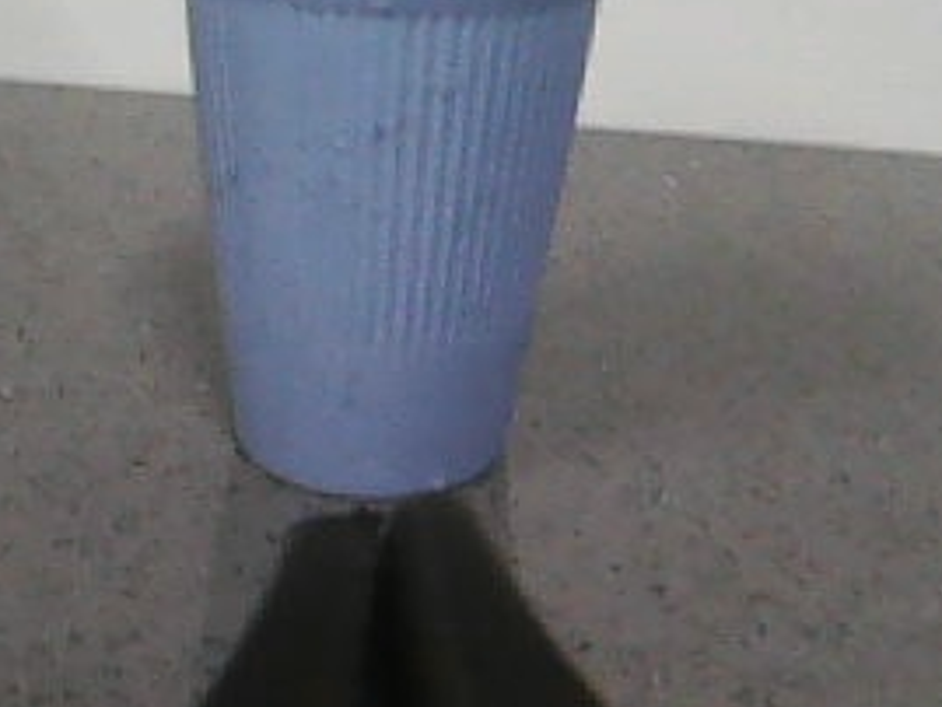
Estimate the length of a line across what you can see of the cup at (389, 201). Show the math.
Physical span ≈ 6.6 cm
Edge pixels: (208, 201), (558, 201)
Apparent span = 558 - 208 = 350 px
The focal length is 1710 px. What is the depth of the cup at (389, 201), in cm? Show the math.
Distance = focal length * physical span / apparent span = 1710 * 6.6 / 350 = 32.2 cm
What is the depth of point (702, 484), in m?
0.346
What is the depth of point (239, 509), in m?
0.328
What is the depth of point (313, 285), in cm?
31.2
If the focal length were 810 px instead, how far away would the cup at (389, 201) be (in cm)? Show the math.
Distance = focal length * physical span / apparent span = 810 * 6.6 / 350 = 15.3 cm
